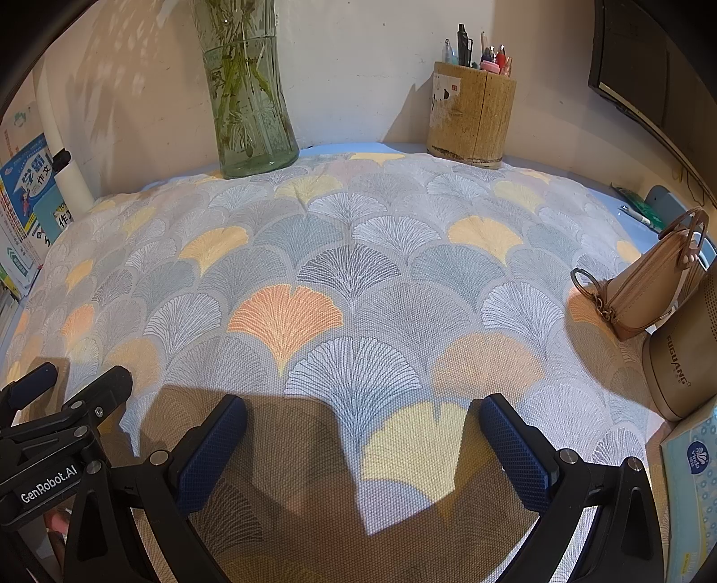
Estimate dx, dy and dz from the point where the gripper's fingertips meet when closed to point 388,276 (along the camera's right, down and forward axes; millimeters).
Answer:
(14, -59, 20)

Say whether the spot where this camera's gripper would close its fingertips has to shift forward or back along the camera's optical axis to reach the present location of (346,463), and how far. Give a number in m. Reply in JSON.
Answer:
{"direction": "back", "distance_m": 0.035}

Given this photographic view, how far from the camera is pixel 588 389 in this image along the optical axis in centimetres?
10.4

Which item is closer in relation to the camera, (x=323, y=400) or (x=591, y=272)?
(x=323, y=400)

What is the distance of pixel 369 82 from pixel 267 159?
15.8 centimetres

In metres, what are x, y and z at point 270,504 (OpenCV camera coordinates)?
(-0.034, 0.070, 0.083)

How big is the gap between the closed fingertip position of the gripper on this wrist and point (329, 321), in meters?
0.04

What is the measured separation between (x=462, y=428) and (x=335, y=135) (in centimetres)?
34.8

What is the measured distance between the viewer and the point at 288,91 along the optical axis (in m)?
0.24

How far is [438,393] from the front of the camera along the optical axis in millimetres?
110

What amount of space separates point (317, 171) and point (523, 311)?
8.27 inches

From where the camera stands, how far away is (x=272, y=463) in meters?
0.09

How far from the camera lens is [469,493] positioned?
8.4cm

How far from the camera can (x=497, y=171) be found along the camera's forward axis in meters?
0.23

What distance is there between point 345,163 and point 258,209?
102mm

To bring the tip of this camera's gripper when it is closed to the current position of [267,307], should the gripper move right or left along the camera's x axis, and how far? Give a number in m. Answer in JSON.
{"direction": "left", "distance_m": 0.049}

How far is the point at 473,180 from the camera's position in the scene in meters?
0.22

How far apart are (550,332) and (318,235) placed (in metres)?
0.15

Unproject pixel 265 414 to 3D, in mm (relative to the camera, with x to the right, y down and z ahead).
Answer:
(-39, 40, 105)

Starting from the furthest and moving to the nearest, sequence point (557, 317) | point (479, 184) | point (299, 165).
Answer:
point (299, 165), point (479, 184), point (557, 317)

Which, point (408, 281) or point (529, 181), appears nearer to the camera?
point (408, 281)

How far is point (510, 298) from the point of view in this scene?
14.0cm

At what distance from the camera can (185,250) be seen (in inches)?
6.74

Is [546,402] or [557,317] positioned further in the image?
[557,317]

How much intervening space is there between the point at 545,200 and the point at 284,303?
26.0cm

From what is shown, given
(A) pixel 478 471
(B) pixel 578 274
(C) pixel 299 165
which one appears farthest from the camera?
(C) pixel 299 165

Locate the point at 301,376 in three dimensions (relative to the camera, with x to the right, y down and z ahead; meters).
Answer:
(-0.026, 0.026, 0.116)
